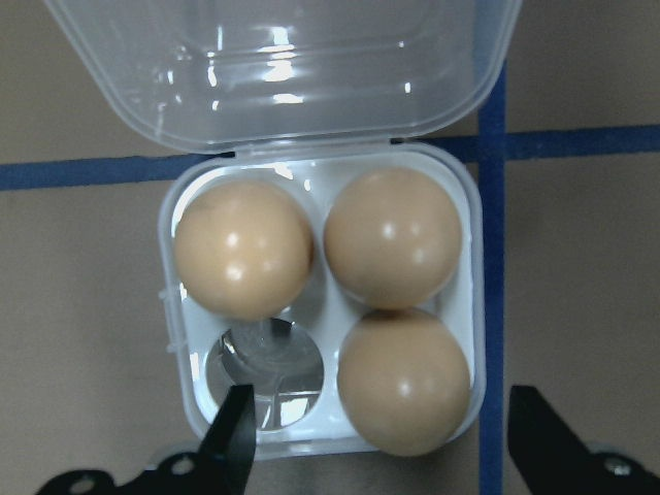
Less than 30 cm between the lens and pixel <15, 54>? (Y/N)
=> Y
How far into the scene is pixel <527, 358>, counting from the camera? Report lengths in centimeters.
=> roughly 19.8 cm
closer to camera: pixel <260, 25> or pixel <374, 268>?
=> pixel <374, 268>
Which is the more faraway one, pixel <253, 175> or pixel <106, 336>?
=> pixel <106, 336>
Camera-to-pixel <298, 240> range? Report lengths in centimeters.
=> roughly 13.7 cm
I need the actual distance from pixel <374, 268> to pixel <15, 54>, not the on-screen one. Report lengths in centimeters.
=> roughly 15.8 cm
